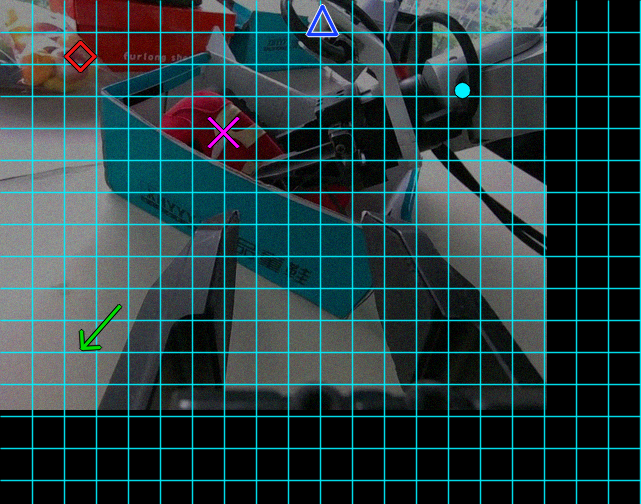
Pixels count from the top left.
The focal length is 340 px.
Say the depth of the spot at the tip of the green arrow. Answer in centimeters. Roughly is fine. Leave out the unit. 17
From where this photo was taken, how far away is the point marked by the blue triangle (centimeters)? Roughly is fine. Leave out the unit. 17
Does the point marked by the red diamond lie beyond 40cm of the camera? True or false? false
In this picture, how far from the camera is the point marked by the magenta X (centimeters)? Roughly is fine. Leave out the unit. 22
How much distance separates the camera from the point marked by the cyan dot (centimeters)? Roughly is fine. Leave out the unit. 18
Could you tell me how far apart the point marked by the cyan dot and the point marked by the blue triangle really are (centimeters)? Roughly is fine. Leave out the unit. 9
